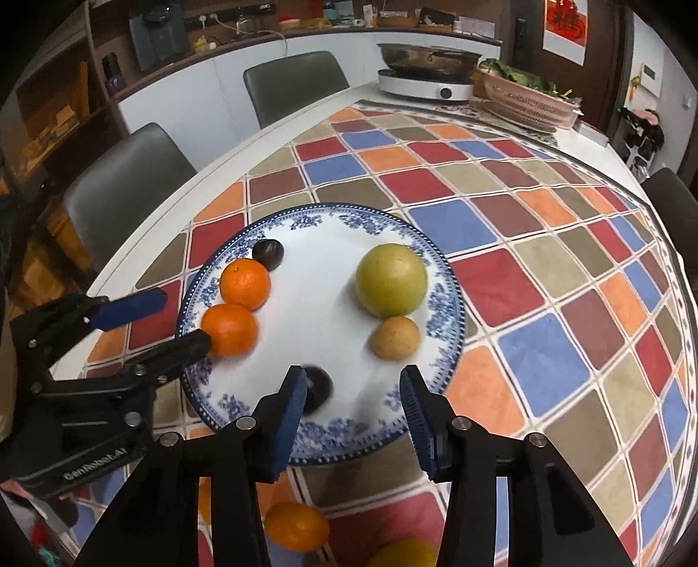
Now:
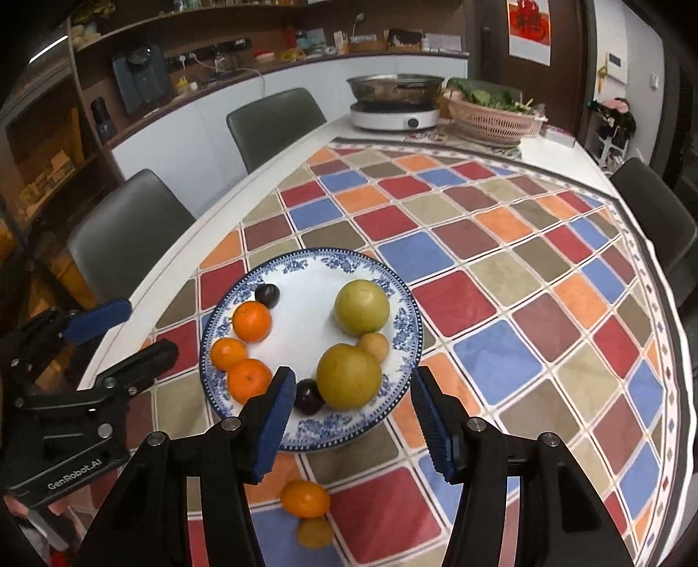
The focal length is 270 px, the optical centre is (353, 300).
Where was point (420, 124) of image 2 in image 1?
[453, 96]
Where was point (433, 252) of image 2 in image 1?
[472, 224]
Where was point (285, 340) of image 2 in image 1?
[286, 312]
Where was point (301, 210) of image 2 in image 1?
[317, 164]
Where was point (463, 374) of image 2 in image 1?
[507, 375]
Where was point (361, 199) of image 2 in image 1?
[388, 159]
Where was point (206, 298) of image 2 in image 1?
[195, 255]
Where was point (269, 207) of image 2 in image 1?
[281, 160]
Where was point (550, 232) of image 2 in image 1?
[593, 224]
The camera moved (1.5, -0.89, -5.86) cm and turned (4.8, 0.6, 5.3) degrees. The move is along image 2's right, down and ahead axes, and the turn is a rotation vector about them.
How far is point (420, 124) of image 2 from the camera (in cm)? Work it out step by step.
Same point in image 1: (453, 96)
Lens distortion: too large to triangulate
Depth ≈ 54.8 cm
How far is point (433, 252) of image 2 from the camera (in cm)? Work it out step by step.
Same point in image 1: (472, 224)
Lens distortion: too large to triangulate
Depth ≈ 30.7 cm
